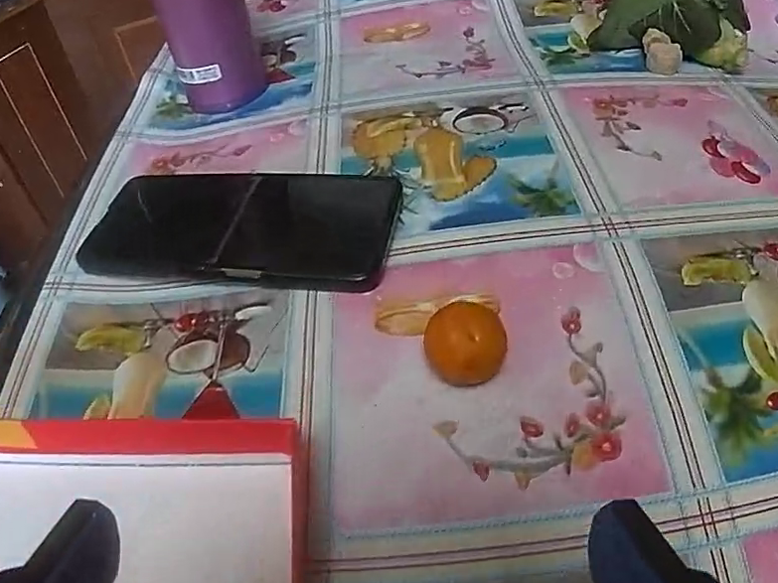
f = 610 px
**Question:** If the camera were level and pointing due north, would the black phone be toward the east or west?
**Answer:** West

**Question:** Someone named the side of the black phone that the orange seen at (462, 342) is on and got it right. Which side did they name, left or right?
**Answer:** Right

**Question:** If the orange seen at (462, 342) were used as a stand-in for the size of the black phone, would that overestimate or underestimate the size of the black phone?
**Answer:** Underestimate

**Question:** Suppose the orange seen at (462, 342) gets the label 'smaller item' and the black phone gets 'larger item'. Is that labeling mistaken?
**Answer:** No

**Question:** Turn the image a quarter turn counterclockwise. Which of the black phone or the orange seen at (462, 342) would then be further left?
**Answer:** The black phone

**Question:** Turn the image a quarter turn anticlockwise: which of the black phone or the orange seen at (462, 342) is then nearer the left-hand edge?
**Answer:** The black phone

